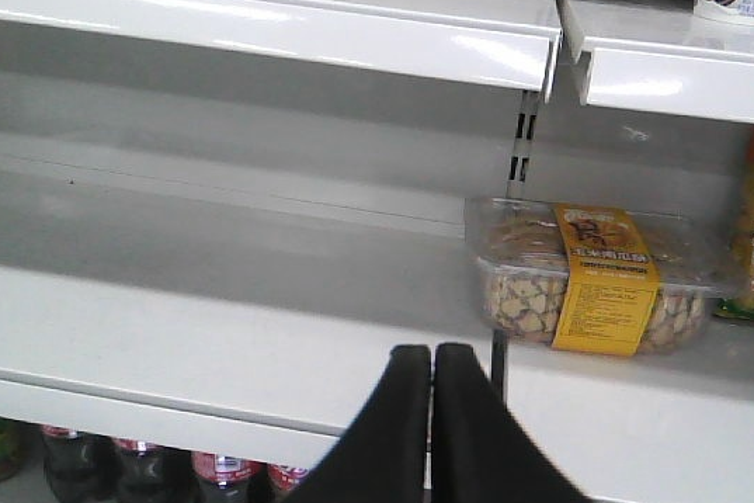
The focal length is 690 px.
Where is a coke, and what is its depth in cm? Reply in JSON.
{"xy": [233, 488], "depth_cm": 71.3}
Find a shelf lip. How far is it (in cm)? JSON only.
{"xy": [277, 7], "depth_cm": 37.4}
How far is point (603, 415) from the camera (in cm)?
54.7
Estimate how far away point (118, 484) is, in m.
0.768
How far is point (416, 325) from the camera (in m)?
0.642
